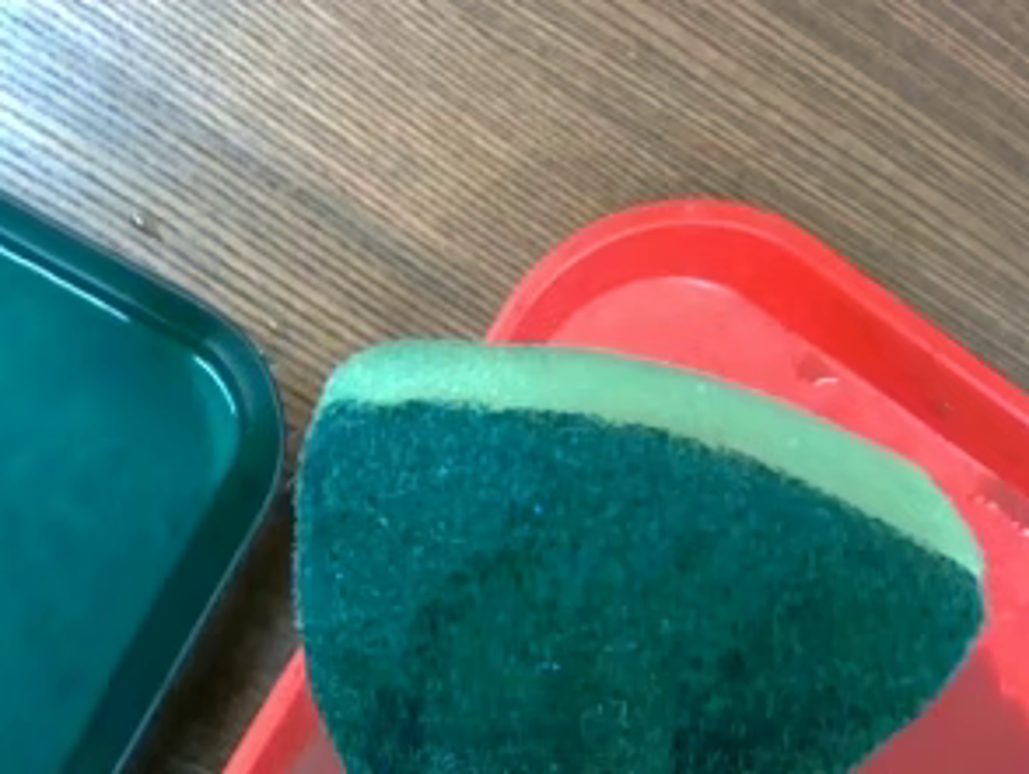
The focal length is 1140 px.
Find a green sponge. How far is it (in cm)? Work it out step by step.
Location: (645, 593)
Edges: (325, 724), (896, 727)
Size in pixels = sqrt((896 - 325)^2 + (727 - 724)^2) = 571 px
Actual size ≈ 5.0 cm
Depth = focal length * actual size / size in pixels = 1140 * 5.0 / 571 = 10.0 cm
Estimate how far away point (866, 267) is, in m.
0.261
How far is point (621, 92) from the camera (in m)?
0.243
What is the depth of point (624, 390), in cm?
8.9
